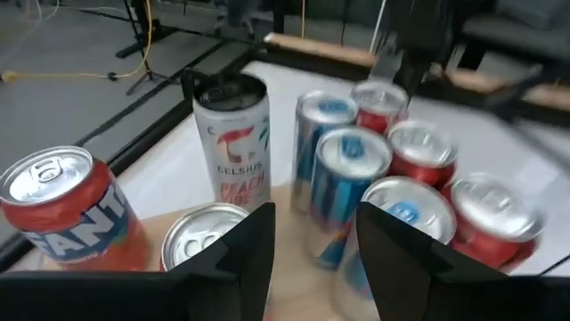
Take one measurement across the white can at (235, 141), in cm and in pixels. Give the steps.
Actual size ~ 5.1 cm
Opposite edges: (202, 143), (269, 141)
Size in pixels = sqrt((269 - 202)**2 + (143 - 141)**2) = 67 px
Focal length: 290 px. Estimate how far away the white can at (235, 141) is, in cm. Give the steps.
Distance from the camera = focal length * actual size / size in pixels = 290 * 5.1 / 67 = 22.1 cm
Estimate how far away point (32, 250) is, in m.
0.33
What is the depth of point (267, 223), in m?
0.09
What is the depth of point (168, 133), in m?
0.49
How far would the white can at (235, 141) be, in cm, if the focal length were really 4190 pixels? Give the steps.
Distance from the camera = focal length * actual size / size in pixels = 4190 * 5.1 / 67 = 318.9 cm
